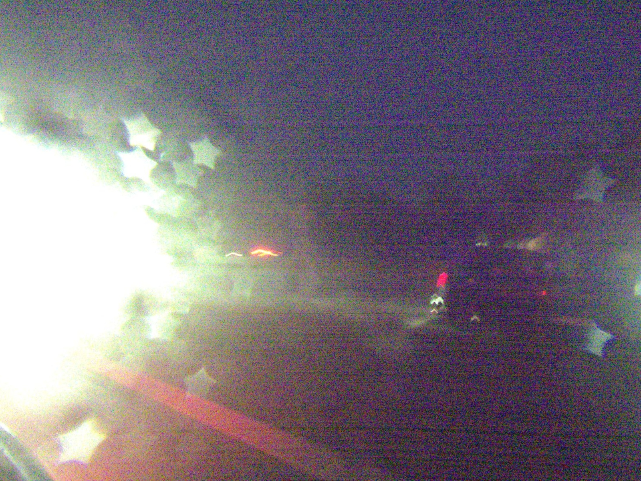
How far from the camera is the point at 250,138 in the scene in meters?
2.08

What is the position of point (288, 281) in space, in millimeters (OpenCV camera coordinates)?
(-1296, 1585, 16012)

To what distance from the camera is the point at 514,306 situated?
6.09m

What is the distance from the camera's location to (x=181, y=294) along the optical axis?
12325mm

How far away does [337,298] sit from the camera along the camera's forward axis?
10.8 m

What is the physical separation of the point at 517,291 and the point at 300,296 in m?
6.40

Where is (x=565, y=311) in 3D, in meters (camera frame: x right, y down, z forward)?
(3.62, 1.03, 5.89)

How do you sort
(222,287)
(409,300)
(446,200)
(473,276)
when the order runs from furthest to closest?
1. (446,200)
2. (222,287)
3. (409,300)
4. (473,276)

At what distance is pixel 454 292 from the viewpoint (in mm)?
6611

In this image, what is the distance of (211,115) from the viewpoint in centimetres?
149

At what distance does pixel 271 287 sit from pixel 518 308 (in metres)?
9.22

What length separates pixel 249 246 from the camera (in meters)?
2.38

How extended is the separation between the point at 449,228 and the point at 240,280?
35094 mm

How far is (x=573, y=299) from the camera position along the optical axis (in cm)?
598

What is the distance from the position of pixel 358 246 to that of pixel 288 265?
37.4 meters

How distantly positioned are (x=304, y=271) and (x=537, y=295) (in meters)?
14.1

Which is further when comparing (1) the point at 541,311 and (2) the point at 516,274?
(2) the point at 516,274

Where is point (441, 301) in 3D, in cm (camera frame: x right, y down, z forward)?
(204, 100, 673)

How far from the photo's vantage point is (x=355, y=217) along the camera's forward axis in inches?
2903

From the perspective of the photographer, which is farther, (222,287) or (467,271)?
(222,287)

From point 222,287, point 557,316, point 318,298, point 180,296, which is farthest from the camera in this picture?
point 222,287

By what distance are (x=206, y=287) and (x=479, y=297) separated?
1014 centimetres

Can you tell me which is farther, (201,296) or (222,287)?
(222,287)
